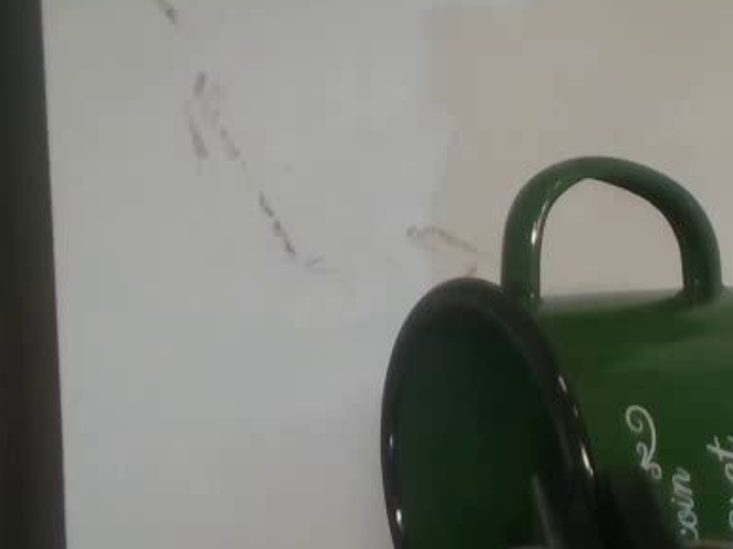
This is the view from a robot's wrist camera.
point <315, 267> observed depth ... 37.6 centimetres
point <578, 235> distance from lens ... 33.6 centimetres
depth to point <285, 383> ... 37.7 centimetres
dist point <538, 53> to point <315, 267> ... 9.8 centimetres
